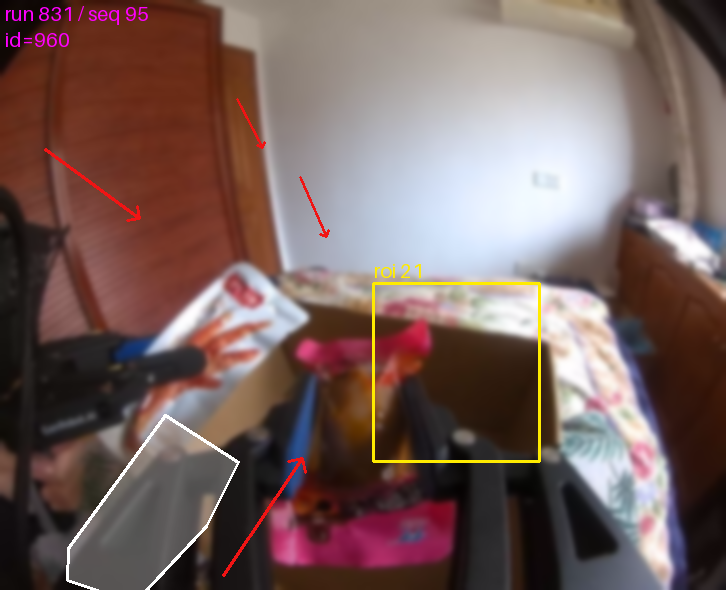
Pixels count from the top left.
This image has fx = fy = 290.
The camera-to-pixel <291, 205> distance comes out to 7 feet.
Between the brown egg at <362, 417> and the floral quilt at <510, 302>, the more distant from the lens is the floral quilt.
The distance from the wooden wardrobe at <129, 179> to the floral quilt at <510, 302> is 4 feet.
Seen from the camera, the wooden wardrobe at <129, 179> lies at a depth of 2 feet.
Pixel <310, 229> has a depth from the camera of 7 feet.
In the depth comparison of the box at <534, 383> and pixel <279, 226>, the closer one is the box at <534, 383>.
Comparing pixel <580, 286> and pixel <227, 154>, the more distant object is pixel <580, 286>.
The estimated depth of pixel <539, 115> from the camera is 4 feet.
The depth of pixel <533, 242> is 5 feet.
